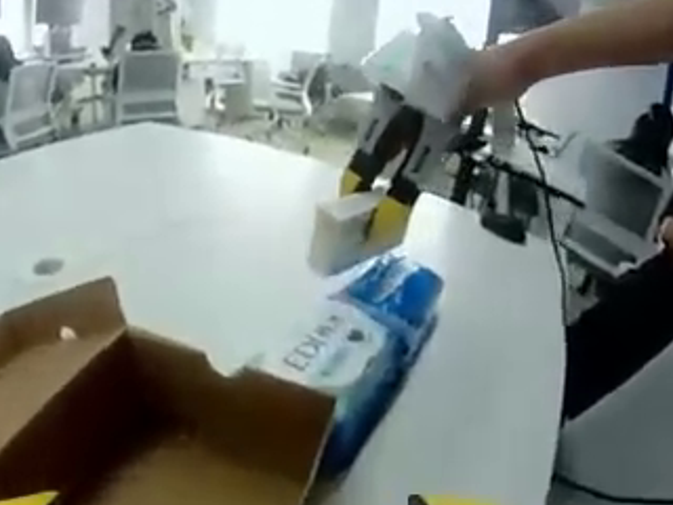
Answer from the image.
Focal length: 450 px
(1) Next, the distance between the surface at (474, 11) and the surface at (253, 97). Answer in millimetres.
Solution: 2550
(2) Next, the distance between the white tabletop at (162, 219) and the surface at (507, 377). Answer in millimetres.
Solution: 518
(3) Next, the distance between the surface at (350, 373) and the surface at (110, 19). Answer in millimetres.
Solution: 6521
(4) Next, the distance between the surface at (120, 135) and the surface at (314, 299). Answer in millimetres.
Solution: 855
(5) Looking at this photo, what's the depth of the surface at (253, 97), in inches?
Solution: 170.5
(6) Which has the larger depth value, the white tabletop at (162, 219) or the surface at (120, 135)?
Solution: surface at (120, 135)
